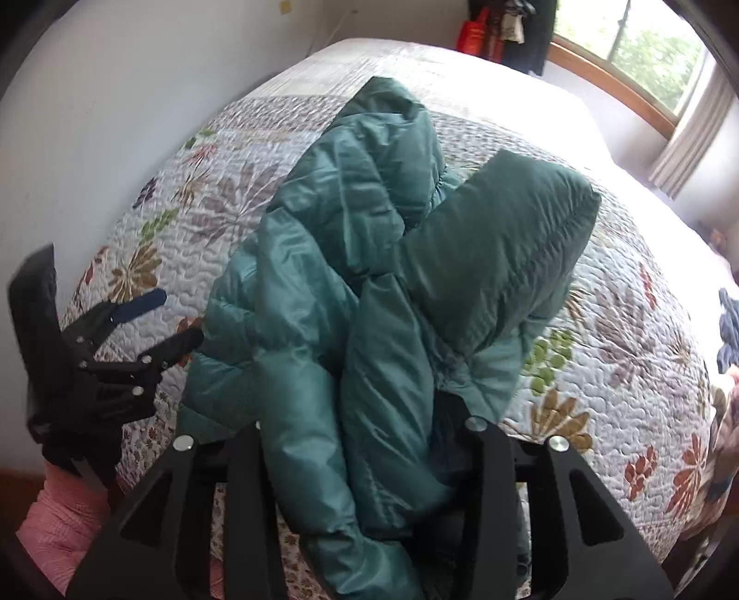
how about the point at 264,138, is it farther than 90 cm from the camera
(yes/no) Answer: no
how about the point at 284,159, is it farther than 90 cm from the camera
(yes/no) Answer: no
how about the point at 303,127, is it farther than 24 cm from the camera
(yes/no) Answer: yes
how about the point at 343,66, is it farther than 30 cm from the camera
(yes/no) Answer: yes
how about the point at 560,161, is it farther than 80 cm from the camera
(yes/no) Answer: no
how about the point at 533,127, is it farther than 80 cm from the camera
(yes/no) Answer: no
